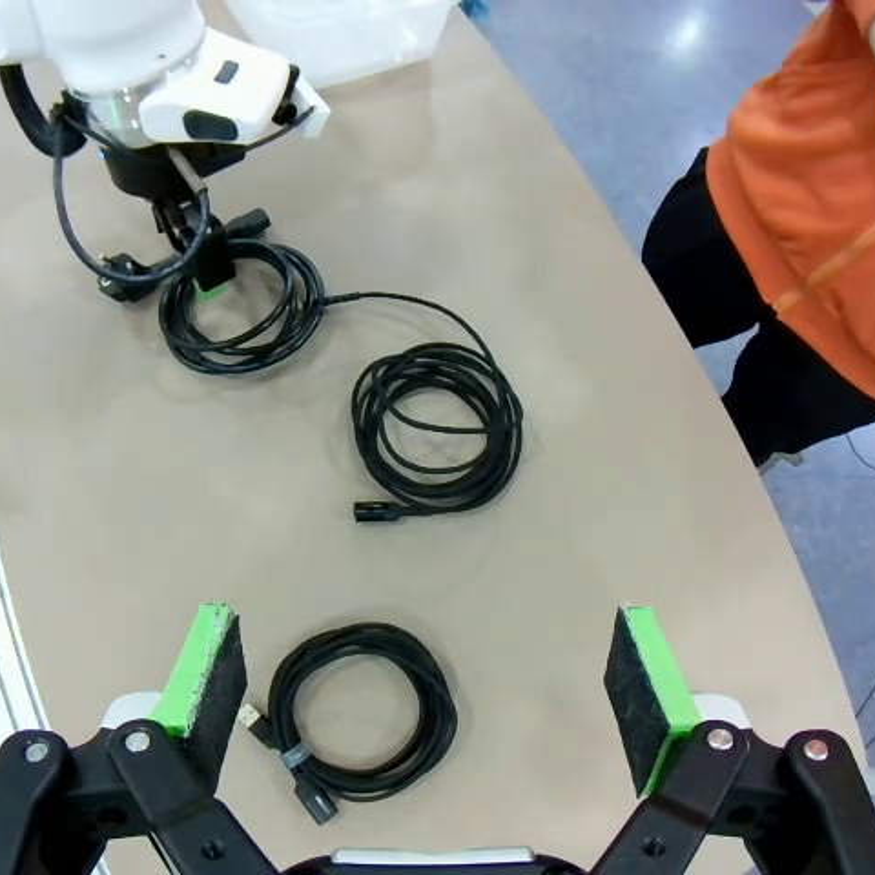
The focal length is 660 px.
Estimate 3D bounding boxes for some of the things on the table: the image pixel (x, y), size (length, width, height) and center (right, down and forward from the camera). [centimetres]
- coiled black cable: [318, 782], [12.9, 11.8, 2.5], [-5.4, 18.6, 41.4] cm

